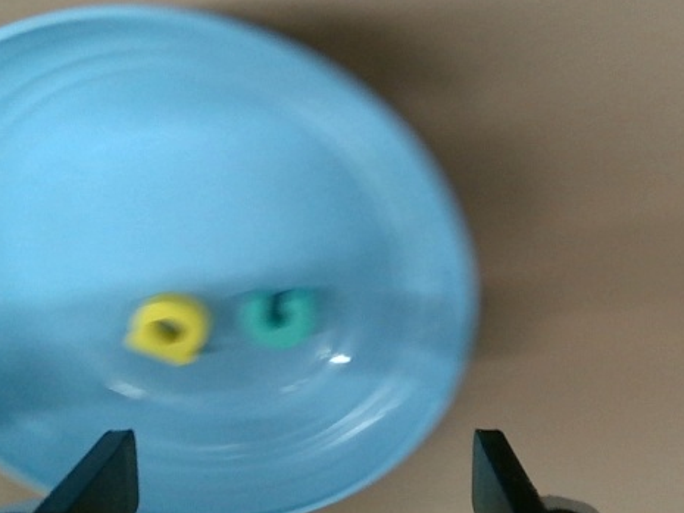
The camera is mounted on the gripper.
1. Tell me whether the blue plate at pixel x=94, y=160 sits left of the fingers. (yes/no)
yes
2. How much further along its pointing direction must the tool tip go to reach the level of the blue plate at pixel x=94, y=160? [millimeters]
Only counting the approach direction, the blue plate at pixel x=94, y=160 is forward of the fingertip plane by 27 mm.
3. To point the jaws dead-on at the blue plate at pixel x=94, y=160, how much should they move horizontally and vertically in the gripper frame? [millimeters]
Aligning the claw with the blue plate at pixel x=94, y=160 in the gripper's frame takes 70 mm to the left and 82 mm up.
